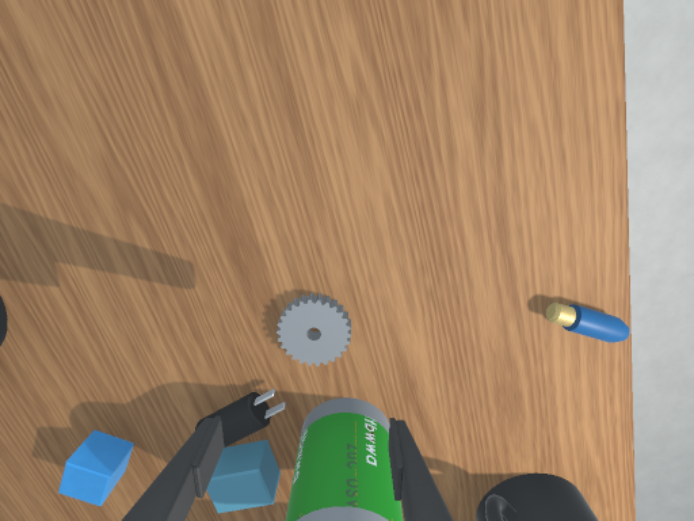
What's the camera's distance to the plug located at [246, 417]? 9.6 in
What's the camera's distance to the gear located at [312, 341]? 9.3 in
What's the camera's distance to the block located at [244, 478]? 9.9 in
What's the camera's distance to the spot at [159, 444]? 11.0 in
